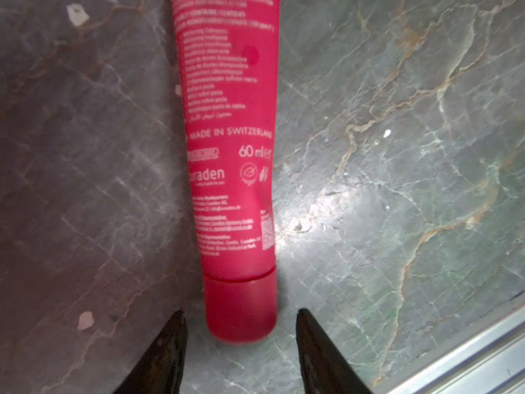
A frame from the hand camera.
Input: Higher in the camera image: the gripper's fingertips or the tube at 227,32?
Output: the tube at 227,32
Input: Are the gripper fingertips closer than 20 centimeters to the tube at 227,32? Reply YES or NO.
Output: YES
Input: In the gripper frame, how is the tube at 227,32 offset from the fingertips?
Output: 0.5 centimeters to the left, 10.0 centimeters up, 2.6 centimeters forward
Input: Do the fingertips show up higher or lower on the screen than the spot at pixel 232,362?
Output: higher
